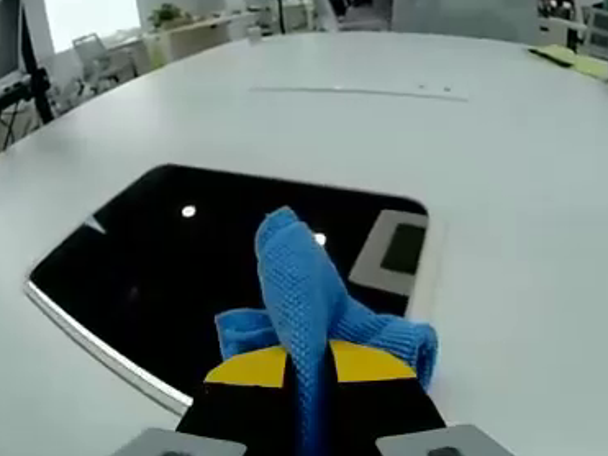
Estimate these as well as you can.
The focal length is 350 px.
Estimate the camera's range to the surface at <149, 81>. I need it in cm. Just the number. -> 68.0
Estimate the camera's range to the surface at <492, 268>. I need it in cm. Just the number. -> 16.1
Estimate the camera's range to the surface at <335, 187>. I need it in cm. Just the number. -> 22.7
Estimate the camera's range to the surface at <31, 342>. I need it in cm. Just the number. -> 14.5
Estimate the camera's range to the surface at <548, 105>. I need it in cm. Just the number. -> 33.5
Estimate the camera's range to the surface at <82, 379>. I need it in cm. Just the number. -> 12.9
